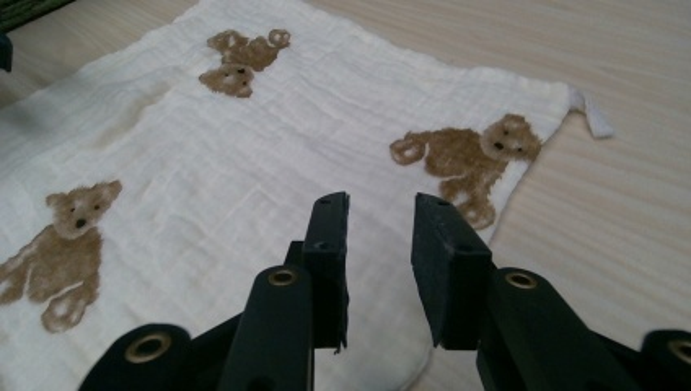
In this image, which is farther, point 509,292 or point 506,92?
point 506,92

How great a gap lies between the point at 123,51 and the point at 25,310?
0.20 meters

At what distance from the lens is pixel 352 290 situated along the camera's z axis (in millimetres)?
150

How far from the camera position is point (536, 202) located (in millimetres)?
165

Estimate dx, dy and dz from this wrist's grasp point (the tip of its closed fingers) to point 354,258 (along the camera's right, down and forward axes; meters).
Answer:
(-0.005, 0.022, 0.046)

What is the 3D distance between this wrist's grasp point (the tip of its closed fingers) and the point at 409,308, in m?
0.05

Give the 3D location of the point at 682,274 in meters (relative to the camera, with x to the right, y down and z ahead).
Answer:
(0.135, 0.032, 0.141)

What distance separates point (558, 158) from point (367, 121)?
102 millimetres

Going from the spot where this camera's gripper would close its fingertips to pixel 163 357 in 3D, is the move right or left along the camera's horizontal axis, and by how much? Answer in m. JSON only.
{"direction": "left", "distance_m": 0.037}

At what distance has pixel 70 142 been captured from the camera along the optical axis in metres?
0.22

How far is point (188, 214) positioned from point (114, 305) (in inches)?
2.02

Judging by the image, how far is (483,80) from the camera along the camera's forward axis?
0.707 feet

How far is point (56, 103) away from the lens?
0.798 ft

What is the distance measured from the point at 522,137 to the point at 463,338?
0.15m

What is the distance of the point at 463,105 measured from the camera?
20.5 centimetres

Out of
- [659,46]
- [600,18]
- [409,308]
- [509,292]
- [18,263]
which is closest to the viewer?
[509,292]

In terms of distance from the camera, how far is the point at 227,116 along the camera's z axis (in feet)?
0.72

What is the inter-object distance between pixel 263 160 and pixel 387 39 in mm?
128

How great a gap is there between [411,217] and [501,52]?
13.9cm

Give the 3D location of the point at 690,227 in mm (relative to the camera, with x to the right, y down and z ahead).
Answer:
(149, 14, 152)

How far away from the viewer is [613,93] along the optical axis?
0.20 meters

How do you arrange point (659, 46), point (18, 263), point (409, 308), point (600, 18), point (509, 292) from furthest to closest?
point (600, 18)
point (659, 46)
point (18, 263)
point (409, 308)
point (509, 292)

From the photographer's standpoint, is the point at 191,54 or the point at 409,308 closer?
the point at 409,308

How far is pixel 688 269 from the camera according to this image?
0.467 ft

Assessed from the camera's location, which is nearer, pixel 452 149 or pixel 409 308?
pixel 409 308

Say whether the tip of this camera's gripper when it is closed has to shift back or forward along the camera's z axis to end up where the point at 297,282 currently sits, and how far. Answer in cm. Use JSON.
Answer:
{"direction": "back", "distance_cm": 4.3}

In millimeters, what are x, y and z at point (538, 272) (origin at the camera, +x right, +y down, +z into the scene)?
(81, 32, 147)
